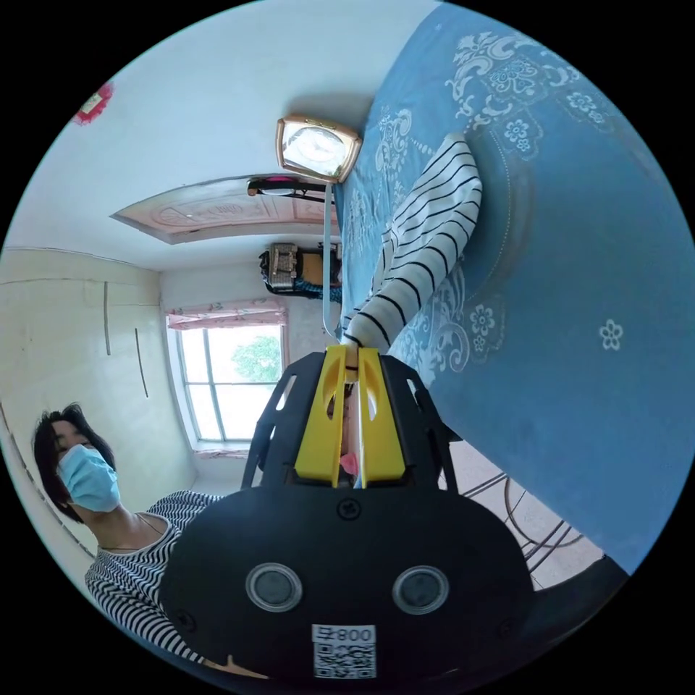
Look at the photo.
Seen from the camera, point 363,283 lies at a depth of 39.5 inches.
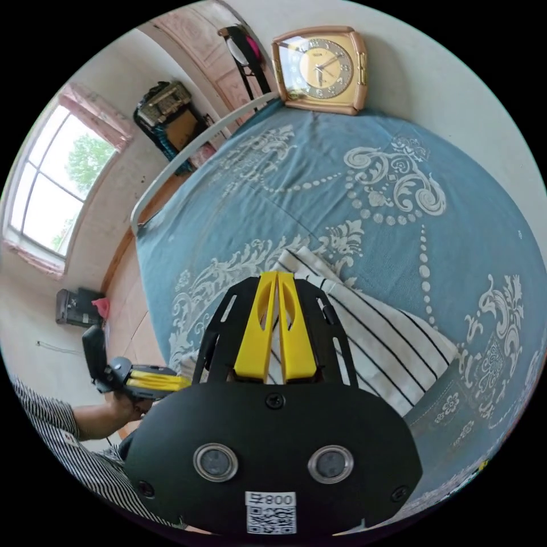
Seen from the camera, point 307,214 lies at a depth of 16.3 inches.
